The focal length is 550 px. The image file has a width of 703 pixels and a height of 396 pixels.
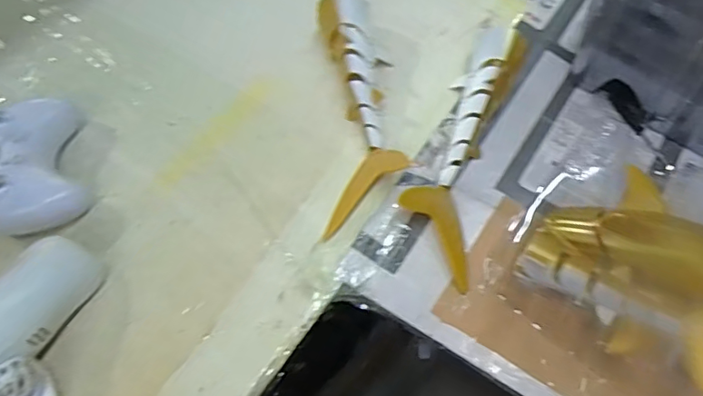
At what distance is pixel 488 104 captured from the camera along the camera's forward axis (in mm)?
434

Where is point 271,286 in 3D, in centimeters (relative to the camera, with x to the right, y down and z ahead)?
(-5.4, 6.4, 42.0)

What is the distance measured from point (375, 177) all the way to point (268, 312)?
126 mm

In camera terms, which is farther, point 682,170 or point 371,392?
point 371,392

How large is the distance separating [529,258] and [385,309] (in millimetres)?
123

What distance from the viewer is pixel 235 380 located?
398 mm

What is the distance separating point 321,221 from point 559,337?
199 millimetres

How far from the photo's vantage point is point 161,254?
1.462ft

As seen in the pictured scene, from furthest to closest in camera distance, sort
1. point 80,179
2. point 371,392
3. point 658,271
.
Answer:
1. point 371,392
2. point 80,179
3. point 658,271

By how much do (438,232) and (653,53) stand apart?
0.710ft

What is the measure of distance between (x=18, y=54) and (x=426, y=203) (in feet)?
1.27

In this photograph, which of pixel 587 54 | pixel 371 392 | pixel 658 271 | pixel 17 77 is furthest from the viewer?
pixel 371 392

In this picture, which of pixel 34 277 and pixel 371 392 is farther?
pixel 371 392

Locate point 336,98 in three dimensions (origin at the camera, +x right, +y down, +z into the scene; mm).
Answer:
(-10, -88, 491)

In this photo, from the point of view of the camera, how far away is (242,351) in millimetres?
404

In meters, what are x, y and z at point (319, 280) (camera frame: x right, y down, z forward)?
(-0.020, 0.060, 0.418)

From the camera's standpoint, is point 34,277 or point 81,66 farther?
point 81,66

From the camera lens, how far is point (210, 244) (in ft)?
1.45

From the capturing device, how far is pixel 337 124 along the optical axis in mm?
477

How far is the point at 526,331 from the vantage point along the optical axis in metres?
0.39

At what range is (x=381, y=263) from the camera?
1.380ft

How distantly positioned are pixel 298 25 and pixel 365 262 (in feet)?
0.98

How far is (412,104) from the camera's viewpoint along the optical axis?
0.48 m
